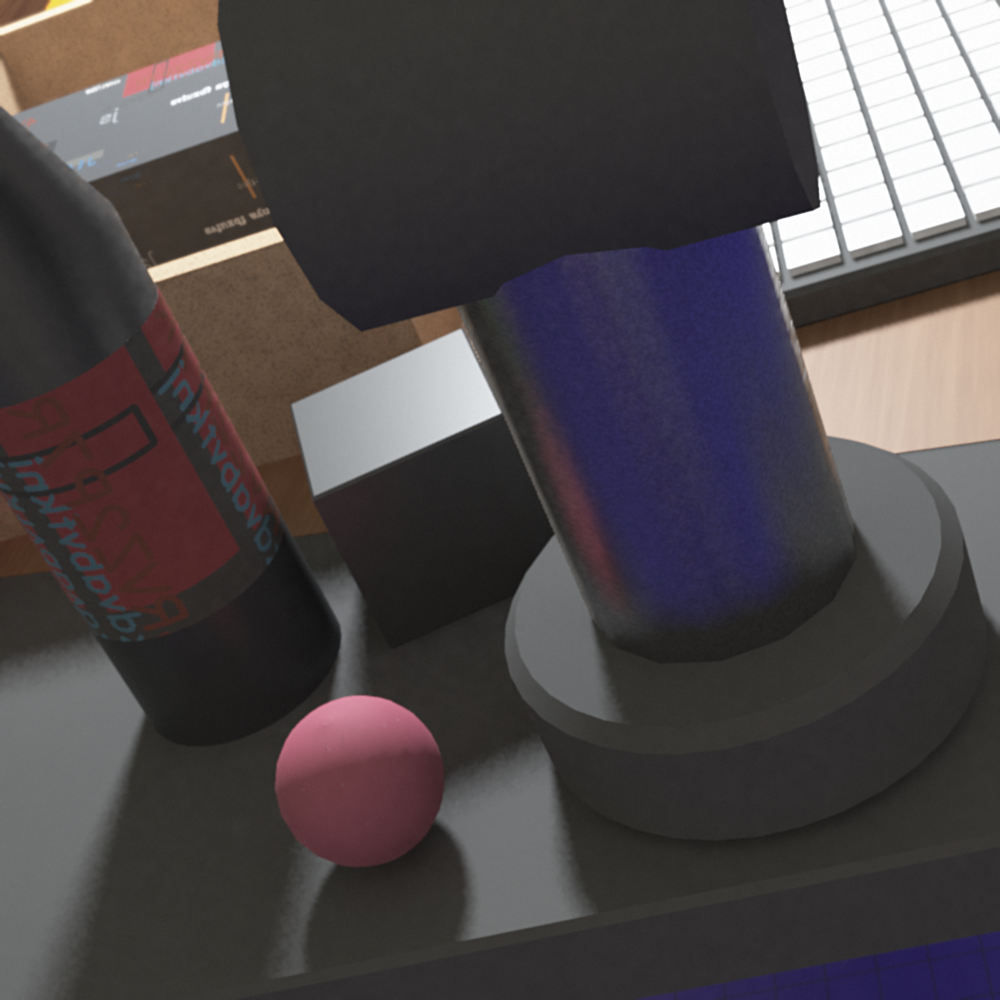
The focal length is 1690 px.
depth to the cube near (422, 487):
442 mm
depth to the spot at (896, 890):
354 mm
depth to the ball near (360, 781):
378 mm
depth to the spot at (815, 960):
368 mm
